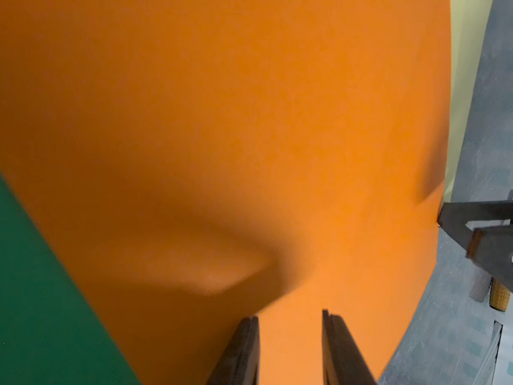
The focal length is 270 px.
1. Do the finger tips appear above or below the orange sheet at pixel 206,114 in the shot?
below
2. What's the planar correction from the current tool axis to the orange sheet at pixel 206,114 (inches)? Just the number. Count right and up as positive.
[-0.8, 2.8]
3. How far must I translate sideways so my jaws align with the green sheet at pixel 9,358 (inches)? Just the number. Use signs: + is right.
-2.2
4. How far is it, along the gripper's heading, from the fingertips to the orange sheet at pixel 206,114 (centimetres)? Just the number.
1.0
